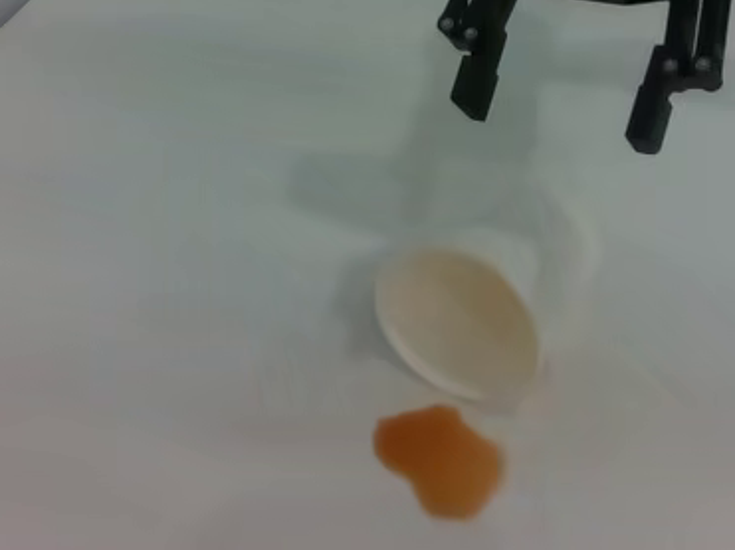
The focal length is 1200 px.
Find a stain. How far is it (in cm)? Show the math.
Location: (452, 467)
Opposite edges: (399, 416), (486, 503)
Apparent size = sqrt((486 - 399)^2 + (503 - 416)^2) = 123 px
True size: about 5.0 cm
Distance from the camera = focal length * true size / apparent size = 1200 * 5.0 / 123 = 48.8 cm
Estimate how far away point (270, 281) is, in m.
0.553
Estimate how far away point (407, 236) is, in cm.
58.3
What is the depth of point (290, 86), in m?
0.700
